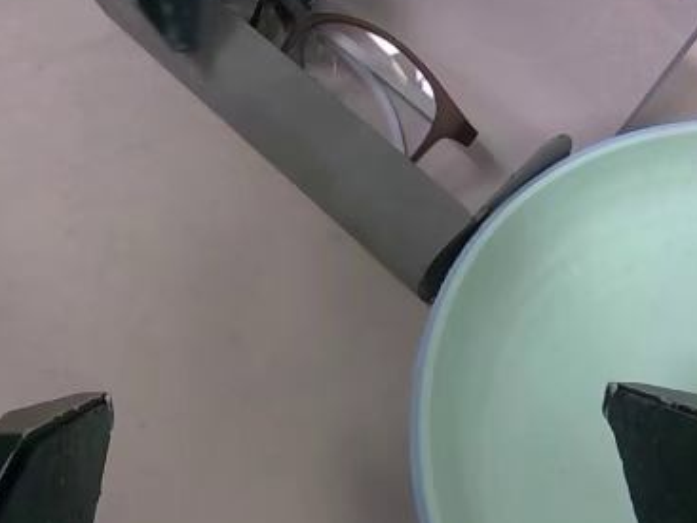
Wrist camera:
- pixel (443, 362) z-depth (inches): 5.9
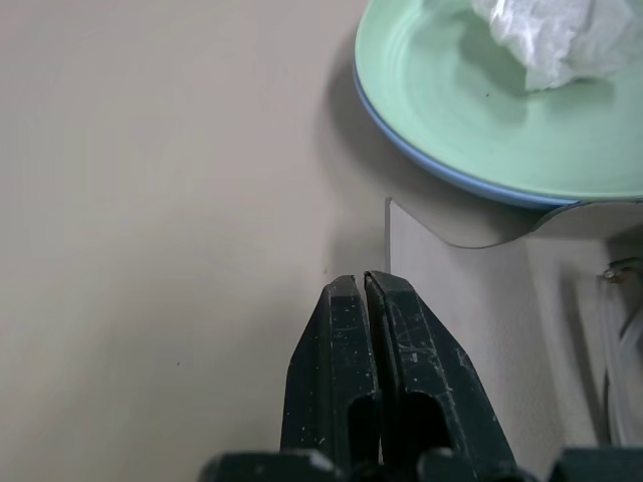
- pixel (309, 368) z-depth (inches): 2.6
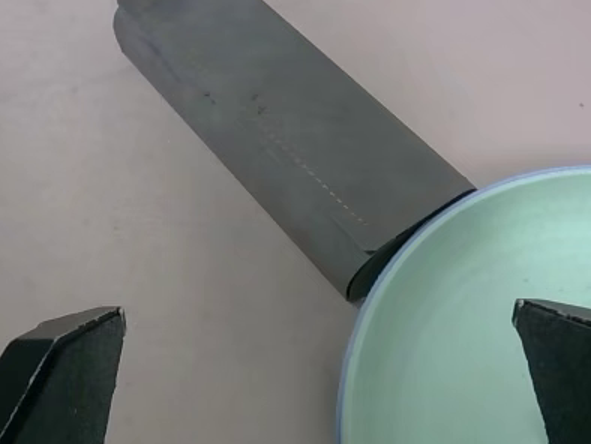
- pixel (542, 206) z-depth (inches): 7.2
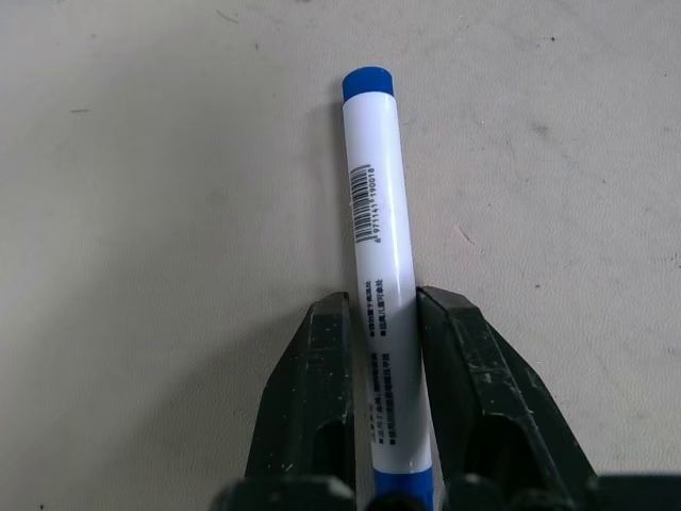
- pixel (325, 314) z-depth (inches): 3.3
